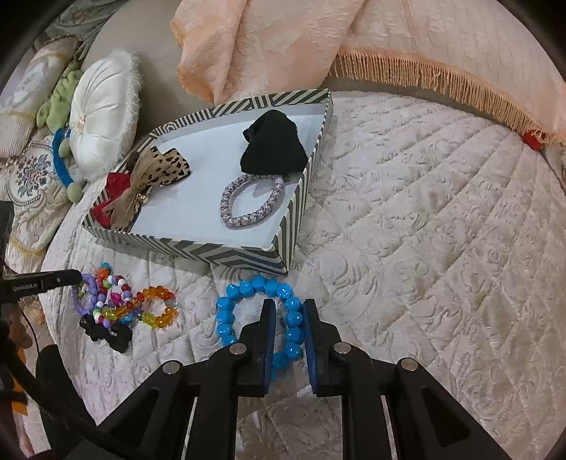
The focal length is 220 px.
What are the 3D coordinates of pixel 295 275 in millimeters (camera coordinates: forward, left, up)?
(138, -7, -16)

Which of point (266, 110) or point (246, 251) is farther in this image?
point (266, 110)

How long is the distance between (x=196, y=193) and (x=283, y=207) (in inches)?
4.08

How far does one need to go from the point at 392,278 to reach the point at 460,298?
0.049 m

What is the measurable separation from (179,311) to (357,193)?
164 millimetres

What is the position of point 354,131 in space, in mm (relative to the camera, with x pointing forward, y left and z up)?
(205, -76, 131)

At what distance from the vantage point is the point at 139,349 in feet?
0.440

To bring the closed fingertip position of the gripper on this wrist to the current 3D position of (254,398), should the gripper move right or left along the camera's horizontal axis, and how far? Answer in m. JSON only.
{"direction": "left", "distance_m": 0.018}

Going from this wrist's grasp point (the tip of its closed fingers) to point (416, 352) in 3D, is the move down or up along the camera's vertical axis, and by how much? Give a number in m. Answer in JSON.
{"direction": "down", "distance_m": 0.019}

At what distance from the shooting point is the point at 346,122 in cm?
21.9

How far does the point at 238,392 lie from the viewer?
0.061 meters

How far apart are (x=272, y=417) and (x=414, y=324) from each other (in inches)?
3.73

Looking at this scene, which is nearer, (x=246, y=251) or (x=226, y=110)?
(x=246, y=251)

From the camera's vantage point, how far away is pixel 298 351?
10.8cm

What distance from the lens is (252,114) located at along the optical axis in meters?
0.261

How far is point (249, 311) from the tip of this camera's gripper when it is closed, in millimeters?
23

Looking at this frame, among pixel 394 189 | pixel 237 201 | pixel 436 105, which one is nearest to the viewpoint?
pixel 394 189

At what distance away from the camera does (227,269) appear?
15.3 centimetres

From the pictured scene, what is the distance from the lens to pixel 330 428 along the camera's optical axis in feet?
0.278

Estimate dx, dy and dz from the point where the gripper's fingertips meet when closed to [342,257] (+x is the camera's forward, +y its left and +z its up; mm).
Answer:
(8, -36, 32)

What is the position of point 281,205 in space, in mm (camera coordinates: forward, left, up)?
(168, 2, 35)

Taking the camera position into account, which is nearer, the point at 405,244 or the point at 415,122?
the point at 405,244

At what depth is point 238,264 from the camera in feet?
0.457

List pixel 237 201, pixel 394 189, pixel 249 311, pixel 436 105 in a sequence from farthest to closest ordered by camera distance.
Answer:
pixel 436 105
pixel 237 201
pixel 394 189
pixel 249 311

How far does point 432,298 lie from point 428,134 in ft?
0.611

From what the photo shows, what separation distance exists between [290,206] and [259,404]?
11.4cm

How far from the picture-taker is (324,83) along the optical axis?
0.271 metres
